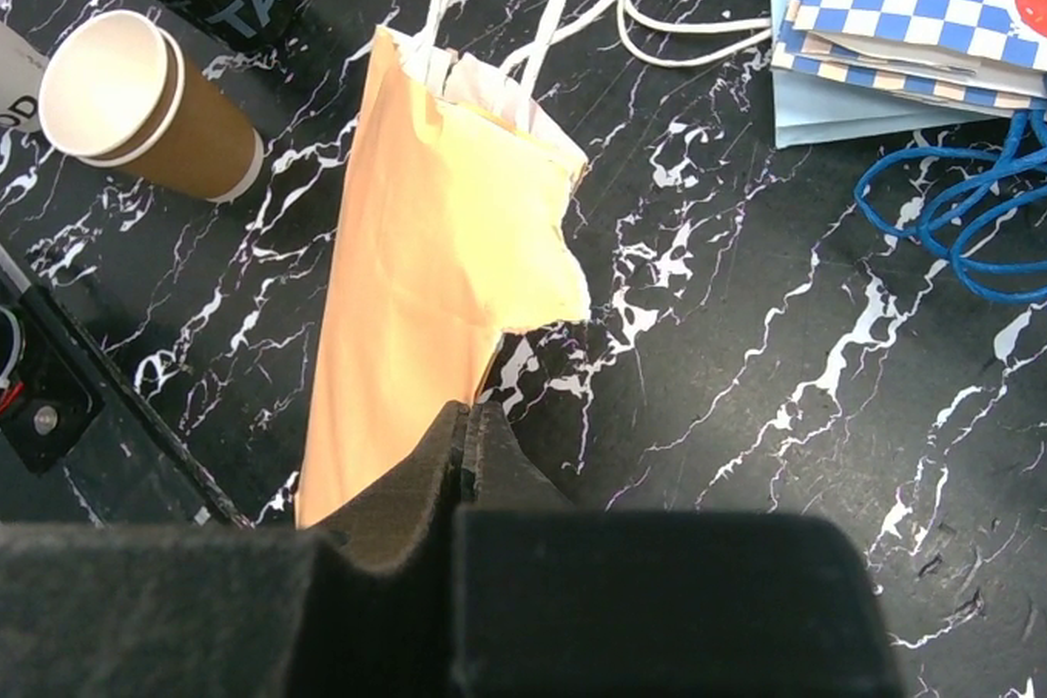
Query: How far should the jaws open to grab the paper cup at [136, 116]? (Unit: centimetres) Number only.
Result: 7.7
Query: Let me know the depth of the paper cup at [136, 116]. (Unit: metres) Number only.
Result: 0.361
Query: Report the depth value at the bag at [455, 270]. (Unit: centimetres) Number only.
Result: 14.3
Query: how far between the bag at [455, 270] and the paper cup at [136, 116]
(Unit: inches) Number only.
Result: 12.1
